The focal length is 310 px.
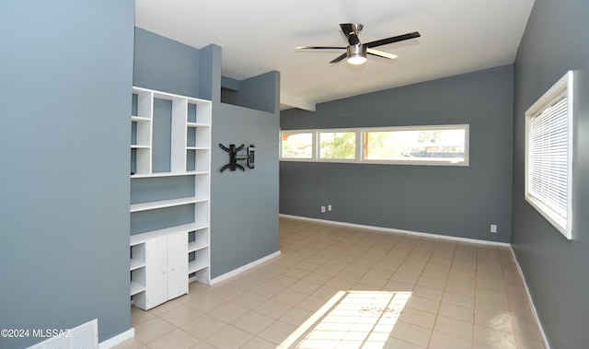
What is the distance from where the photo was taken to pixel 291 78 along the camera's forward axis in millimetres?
4816

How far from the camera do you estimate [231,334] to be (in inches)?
97.3

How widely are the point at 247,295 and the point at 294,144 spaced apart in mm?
4605

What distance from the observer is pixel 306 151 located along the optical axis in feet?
23.3

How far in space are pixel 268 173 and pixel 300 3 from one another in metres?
2.26

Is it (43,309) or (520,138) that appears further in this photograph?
(520,138)

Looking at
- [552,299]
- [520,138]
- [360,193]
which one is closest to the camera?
[552,299]

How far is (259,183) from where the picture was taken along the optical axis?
163 inches

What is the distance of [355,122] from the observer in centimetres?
636

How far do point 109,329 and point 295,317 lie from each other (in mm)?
1485

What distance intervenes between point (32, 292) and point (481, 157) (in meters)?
5.85

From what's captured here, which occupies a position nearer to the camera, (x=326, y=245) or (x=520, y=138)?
(x=520, y=138)

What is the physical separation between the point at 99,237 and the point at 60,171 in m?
0.54

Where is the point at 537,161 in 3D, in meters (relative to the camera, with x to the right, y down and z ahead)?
(2.39, -0.13, 3.01)

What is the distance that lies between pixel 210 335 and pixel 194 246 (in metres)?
1.14

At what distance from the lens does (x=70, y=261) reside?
209cm

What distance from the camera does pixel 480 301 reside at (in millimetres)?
3100

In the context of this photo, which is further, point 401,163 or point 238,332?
point 401,163

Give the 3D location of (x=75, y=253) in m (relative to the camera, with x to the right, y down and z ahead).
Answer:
(-1.51, 0.55, 2.11)

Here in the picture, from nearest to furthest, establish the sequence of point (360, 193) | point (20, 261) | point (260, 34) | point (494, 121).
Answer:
point (20, 261) < point (260, 34) < point (494, 121) < point (360, 193)

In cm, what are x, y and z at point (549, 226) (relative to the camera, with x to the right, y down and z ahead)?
(196, 40, 235)

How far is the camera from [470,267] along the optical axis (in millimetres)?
4086

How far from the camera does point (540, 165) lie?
113 inches
